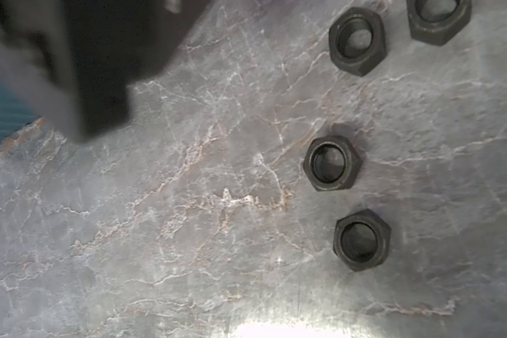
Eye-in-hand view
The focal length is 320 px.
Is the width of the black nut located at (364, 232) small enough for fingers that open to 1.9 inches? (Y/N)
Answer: Y
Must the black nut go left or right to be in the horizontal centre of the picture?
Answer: Left
